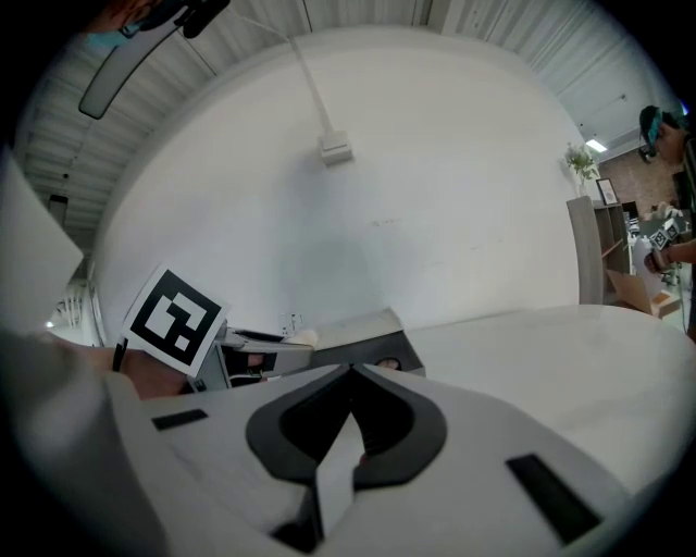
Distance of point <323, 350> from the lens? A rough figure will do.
33 centimeters
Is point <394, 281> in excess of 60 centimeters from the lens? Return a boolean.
false
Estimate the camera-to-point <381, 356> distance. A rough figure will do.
33 centimeters
